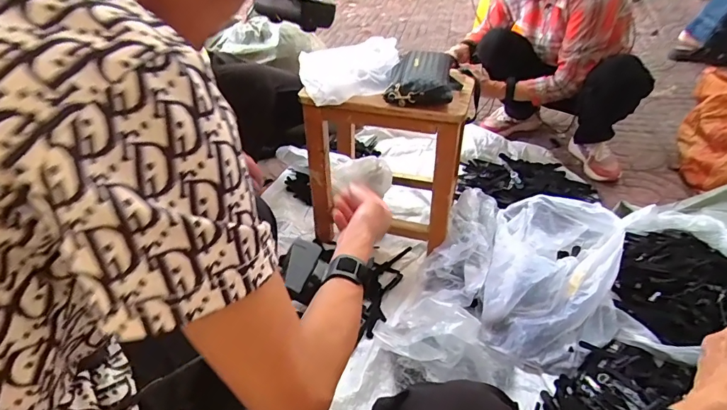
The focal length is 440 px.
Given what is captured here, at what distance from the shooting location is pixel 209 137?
0.252 m

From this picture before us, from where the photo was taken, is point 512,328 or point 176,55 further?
point 512,328

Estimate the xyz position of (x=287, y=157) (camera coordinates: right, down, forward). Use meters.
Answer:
(-0.176, -0.111, 1.015)

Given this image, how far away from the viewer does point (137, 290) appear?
9.07 inches

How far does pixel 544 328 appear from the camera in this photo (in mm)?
793

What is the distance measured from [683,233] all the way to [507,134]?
60.6cm

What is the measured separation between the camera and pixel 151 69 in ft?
0.755

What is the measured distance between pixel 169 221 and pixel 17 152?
0.236 feet

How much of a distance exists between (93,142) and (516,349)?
77.9 centimetres

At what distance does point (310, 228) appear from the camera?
108.0 cm

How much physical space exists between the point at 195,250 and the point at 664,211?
3.261ft

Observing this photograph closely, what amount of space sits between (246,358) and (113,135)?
6.38 inches

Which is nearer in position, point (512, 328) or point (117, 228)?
point (117, 228)

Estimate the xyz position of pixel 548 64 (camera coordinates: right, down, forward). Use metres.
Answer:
(0.497, -0.375, 1.177)

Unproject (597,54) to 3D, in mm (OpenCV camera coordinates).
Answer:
(555, -355, 1040)

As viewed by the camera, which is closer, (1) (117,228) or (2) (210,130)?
(1) (117,228)

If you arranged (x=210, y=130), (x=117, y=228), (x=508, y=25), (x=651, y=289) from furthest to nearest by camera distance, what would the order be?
(x=508, y=25) > (x=651, y=289) > (x=210, y=130) > (x=117, y=228)

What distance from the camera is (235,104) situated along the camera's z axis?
3.930 feet

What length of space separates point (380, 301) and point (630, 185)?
778 millimetres

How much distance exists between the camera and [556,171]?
116.7 cm

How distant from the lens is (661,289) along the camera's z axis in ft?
2.653

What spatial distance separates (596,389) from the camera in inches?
27.11

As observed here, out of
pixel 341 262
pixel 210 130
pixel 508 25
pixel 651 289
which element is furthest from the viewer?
pixel 508 25
